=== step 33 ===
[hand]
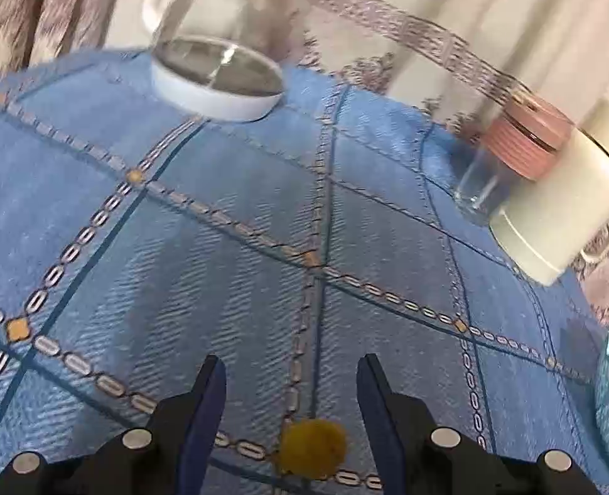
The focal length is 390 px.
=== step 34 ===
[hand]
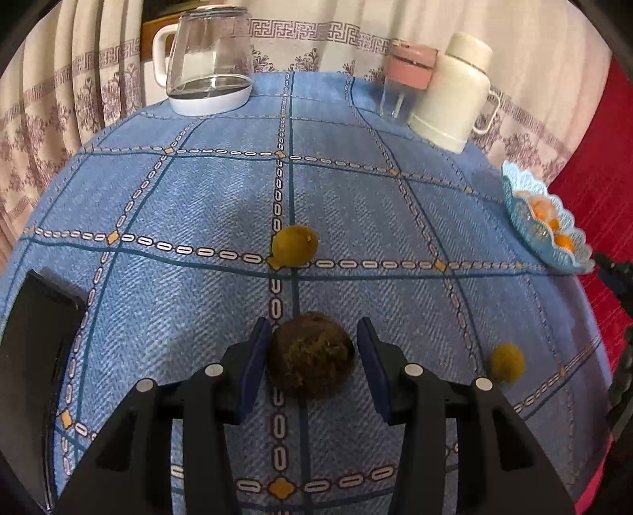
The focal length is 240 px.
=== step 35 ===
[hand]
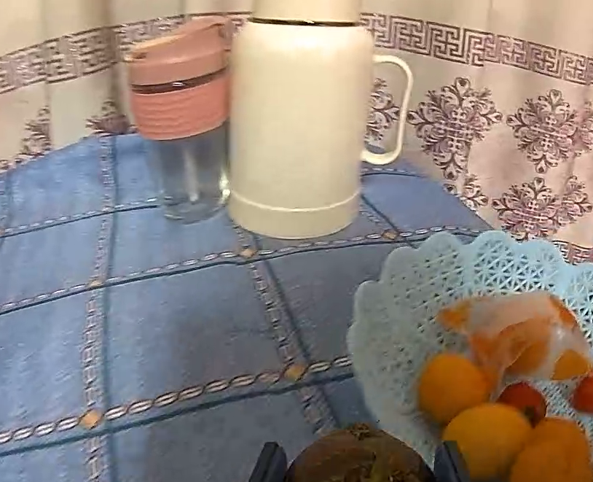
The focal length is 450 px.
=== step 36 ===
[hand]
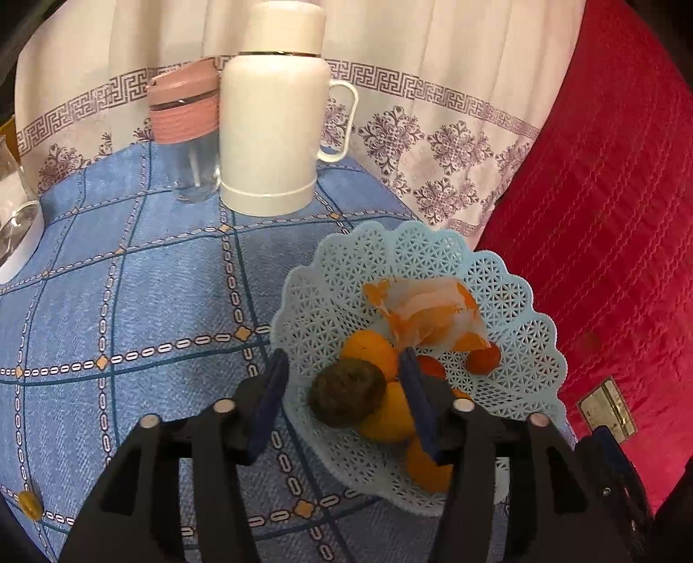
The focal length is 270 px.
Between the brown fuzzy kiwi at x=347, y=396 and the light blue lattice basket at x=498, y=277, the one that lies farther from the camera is the light blue lattice basket.
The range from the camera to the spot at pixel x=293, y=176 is 273mm.
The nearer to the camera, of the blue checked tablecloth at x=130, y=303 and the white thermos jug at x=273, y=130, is the blue checked tablecloth.
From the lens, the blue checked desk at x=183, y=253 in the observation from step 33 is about 204mm away.
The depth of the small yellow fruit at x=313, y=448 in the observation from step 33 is 136mm.
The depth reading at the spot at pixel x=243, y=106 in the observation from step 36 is 202mm.
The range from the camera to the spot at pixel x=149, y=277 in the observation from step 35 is 334mm.
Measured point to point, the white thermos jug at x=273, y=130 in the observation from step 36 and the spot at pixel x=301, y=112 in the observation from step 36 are 33mm apart.
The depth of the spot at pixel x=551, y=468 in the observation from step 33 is 61mm.
